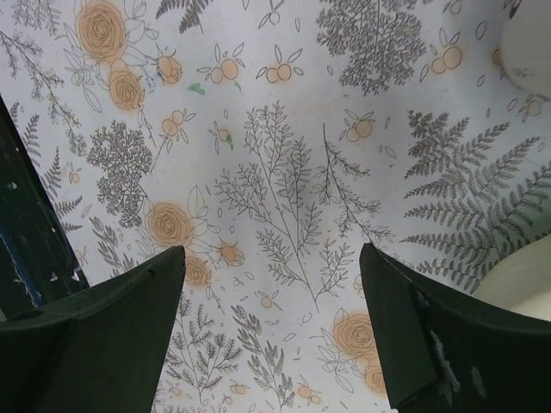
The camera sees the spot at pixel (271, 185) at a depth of 23.6 centimeters.
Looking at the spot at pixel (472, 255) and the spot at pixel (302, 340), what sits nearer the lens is the spot at pixel (472, 255).
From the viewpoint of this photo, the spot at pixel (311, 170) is 22.6 centimeters away.
